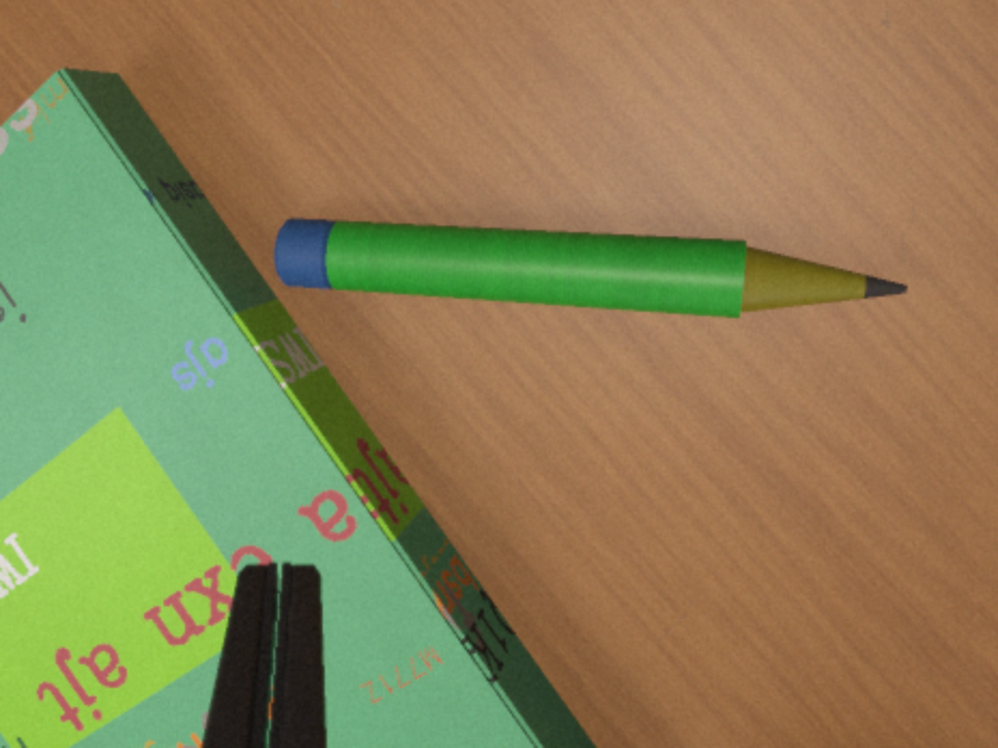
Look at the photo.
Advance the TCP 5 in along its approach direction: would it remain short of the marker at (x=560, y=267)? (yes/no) no
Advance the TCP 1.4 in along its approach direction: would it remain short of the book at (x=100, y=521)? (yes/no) yes
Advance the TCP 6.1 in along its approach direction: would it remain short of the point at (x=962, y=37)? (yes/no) no
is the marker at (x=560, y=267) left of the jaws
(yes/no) no
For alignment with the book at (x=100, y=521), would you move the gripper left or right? left
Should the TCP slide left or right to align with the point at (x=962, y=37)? right
